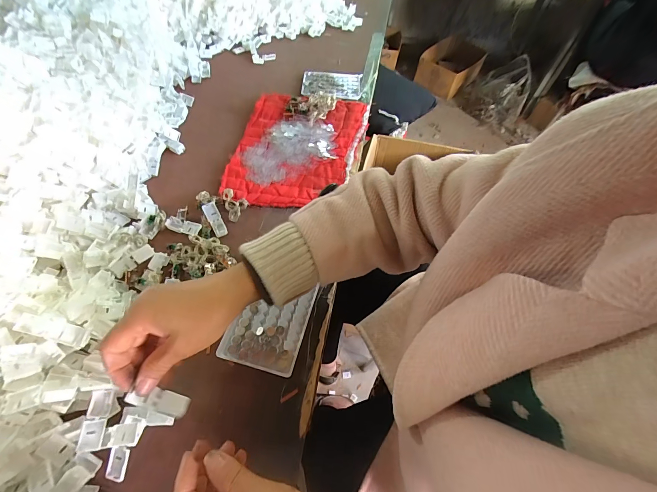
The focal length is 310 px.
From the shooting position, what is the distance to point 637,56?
1.253 m

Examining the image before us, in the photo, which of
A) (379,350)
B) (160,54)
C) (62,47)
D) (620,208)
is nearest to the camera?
(620,208)

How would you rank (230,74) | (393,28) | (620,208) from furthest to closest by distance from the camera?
1. (393,28)
2. (230,74)
3. (620,208)

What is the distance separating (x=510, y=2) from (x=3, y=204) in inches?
100.23

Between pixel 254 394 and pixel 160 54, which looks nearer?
pixel 254 394

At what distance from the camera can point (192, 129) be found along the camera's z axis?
1.945 ft

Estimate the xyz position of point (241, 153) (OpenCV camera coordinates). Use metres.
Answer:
(-0.157, -0.168, 0.552)

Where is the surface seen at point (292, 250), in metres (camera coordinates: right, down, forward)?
(-0.034, 0.005, 0.290)

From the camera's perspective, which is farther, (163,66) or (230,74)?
(230,74)

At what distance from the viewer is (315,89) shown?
671 mm

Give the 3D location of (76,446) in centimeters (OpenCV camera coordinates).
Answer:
(-24.7, 19.7, 30.0)

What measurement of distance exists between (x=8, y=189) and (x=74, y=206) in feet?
0.216

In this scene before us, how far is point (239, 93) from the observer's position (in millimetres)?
693

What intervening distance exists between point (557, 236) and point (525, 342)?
74 mm

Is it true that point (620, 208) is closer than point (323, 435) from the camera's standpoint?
Yes

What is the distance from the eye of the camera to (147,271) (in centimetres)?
40.6

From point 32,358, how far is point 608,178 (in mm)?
497

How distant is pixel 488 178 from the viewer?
0.255 m

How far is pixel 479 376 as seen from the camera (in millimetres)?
201

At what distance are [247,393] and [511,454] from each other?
26.4 cm

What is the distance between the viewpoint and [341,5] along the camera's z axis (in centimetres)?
92.0

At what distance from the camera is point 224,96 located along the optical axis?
26.48 inches
